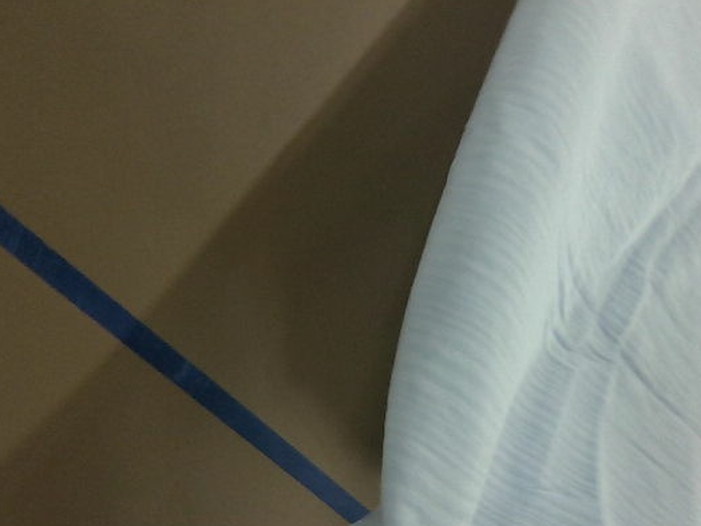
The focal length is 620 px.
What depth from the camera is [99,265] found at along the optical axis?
22.0 centimetres

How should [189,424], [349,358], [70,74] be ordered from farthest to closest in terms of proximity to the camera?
[349,358]
[189,424]
[70,74]

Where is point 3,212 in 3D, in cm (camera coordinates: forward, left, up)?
(20.5, 11.4, 1.7)

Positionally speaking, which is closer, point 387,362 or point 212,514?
point 212,514

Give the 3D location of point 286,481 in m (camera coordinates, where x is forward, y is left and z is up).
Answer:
(0.258, 0.027, -0.091)

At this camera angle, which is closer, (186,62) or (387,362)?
(186,62)

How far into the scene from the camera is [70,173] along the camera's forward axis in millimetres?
212

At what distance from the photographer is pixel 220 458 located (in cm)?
24.5

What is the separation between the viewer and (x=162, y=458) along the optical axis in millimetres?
235

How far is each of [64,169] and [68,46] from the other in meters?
0.04

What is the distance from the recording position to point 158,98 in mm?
221

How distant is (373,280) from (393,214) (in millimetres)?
29

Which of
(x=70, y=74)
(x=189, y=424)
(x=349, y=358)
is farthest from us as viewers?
(x=349, y=358)

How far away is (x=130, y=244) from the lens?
223mm

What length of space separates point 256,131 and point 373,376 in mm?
115

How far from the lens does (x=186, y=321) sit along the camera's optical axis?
23.5cm

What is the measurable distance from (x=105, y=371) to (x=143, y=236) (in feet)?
0.17

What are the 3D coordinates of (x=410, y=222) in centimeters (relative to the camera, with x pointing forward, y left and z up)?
(26.8, -2.6, 1.7)

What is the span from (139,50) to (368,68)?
0.285 feet

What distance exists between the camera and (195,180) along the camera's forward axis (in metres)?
0.23

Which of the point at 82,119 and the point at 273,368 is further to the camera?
the point at 273,368

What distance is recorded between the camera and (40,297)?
0.699 feet

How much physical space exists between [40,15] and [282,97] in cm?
8.4
